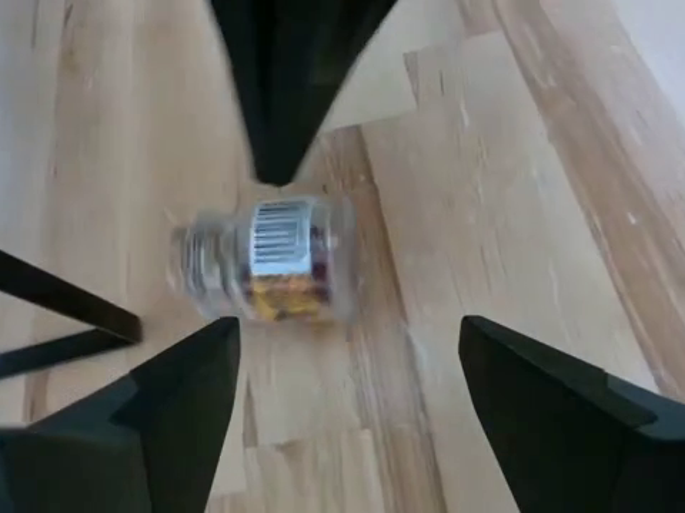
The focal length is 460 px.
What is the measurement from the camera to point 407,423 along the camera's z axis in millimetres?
150

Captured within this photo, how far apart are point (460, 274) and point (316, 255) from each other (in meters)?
0.06

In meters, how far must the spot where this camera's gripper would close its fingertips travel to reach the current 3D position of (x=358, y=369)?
0.05

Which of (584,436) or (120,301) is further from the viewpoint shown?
(120,301)

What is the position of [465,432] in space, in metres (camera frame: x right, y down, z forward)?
(0.039, 0.055, 0.147)

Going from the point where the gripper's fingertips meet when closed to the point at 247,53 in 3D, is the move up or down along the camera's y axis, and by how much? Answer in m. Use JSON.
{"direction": "up", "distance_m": 0.077}

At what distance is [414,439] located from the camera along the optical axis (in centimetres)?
14.8

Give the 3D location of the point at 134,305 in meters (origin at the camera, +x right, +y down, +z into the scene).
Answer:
(-0.083, 0.020, 0.180)

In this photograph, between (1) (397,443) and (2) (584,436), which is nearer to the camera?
(2) (584,436)

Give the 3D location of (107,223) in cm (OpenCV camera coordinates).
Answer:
(-10.4, -1.5, 19.7)

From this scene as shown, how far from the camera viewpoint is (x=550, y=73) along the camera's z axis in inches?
7.62

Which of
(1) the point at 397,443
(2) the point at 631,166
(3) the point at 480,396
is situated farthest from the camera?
(2) the point at 631,166

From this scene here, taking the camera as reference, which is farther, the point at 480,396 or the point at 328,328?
the point at 328,328

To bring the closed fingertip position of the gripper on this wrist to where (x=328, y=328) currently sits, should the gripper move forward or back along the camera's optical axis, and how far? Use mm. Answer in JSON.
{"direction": "forward", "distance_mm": 56}

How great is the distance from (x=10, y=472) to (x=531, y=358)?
7.6 centimetres

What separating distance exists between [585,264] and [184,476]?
14.4 cm

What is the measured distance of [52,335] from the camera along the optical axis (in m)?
0.18

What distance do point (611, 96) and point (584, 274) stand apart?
76 mm

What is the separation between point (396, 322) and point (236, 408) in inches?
2.50

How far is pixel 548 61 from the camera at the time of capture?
19.6cm

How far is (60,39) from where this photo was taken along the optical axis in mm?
251

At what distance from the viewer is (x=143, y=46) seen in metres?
0.24

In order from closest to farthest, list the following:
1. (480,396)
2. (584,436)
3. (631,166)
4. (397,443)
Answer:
1. (584,436)
2. (480,396)
3. (397,443)
4. (631,166)

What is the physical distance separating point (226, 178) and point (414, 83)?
0.09 meters

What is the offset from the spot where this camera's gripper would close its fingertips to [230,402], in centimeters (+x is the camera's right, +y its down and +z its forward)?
(-2.7, 1.1, -1.3)

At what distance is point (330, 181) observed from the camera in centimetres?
18.9

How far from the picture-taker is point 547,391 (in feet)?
0.25
